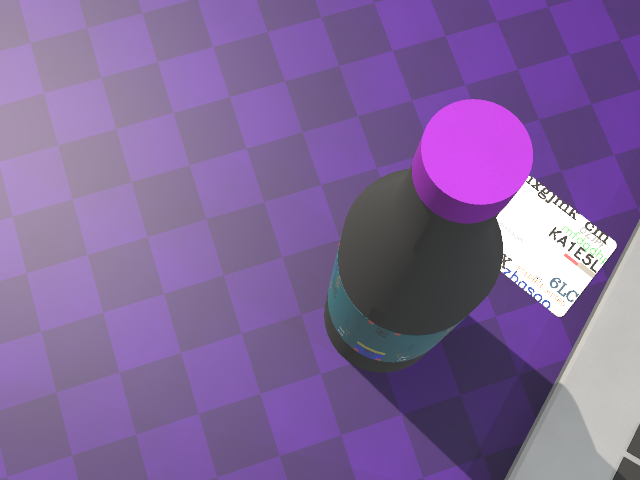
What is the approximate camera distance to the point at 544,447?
425mm

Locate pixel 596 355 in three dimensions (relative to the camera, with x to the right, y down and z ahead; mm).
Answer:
(140, 58, 439)

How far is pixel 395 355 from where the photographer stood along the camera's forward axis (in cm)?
38.5

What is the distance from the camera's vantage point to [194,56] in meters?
0.488

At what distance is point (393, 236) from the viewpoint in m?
0.282

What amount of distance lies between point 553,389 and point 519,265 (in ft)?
0.221

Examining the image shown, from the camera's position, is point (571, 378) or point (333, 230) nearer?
point (571, 378)

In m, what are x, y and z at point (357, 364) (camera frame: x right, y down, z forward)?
(0.019, 0.063, 0.437)

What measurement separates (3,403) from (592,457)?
0.960 feet

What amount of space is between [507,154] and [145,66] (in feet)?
0.997

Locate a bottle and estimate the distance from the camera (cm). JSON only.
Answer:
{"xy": [426, 238], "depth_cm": 26.3}

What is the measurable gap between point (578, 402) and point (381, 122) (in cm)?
18.1

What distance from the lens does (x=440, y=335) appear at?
34.9 cm

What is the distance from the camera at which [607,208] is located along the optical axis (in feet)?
1.553

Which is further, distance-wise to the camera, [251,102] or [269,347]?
[251,102]

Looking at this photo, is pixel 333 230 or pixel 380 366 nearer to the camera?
pixel 380 366

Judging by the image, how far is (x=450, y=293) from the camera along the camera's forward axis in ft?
0.969

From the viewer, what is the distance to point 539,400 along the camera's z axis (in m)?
0.443
